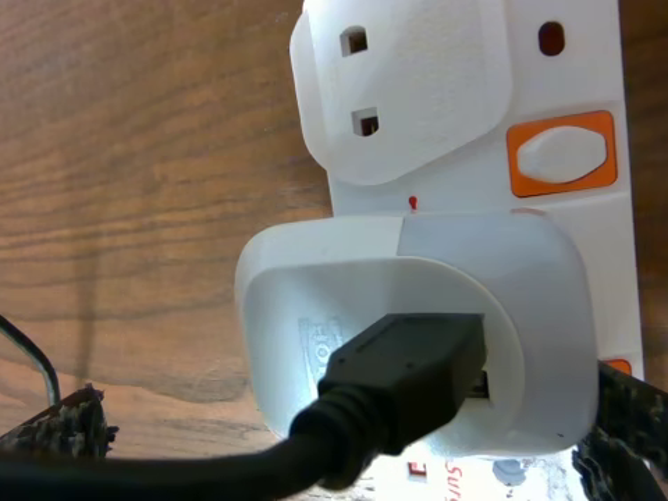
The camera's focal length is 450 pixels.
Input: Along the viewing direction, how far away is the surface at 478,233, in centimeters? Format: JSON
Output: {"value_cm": 8}
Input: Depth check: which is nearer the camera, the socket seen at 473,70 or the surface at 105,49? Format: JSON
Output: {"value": "socket seen at 473,70"}
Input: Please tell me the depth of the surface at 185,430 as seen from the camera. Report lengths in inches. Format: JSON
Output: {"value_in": 7}
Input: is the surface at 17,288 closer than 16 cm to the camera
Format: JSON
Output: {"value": false}
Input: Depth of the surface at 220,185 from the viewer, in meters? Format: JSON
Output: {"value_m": 0.16}
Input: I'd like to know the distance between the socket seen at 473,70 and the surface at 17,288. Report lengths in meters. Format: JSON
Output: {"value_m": 0.23}
